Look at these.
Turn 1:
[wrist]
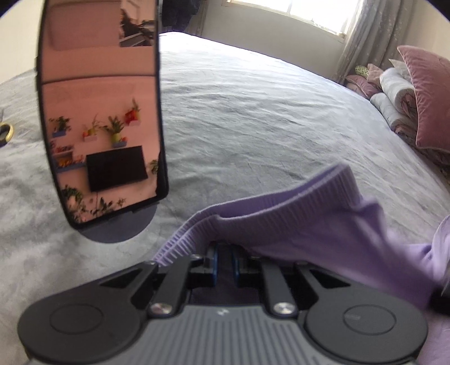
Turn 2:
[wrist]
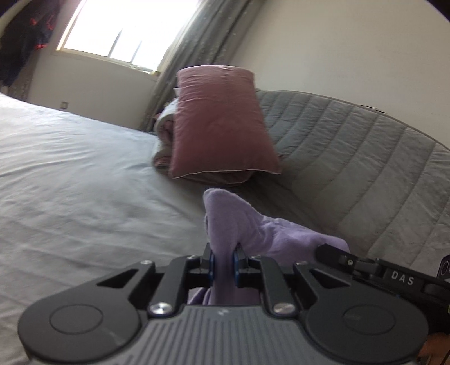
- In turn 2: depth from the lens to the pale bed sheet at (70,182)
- 509 millimeters
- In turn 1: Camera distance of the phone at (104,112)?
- 99 millimeters
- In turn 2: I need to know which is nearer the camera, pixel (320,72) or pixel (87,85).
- pixel (320,72)
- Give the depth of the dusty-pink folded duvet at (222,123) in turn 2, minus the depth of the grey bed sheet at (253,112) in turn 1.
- 385 millimeters
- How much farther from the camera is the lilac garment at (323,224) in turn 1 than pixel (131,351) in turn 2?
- 69 millimeters
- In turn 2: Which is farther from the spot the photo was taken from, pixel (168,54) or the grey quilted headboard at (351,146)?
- pixel (168,54)
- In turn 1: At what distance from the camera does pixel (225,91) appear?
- 417 millimeters
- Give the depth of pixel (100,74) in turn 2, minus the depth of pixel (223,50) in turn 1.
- 843 millimeters
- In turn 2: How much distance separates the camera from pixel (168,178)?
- 864 millimeters
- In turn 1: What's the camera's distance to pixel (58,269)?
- 118 millimeters
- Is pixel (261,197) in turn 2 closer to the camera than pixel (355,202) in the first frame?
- no
